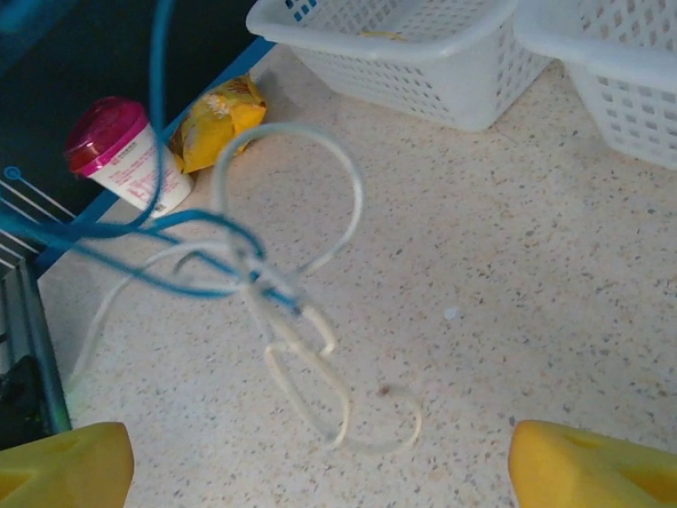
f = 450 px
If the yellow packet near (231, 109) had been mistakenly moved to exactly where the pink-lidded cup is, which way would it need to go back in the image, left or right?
right

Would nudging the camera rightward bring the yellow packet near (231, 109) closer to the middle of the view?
no

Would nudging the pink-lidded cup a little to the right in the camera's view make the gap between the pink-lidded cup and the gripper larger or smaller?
smaller

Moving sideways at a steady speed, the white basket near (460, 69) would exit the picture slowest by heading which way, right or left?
left

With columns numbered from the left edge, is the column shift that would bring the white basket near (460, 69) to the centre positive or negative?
negative

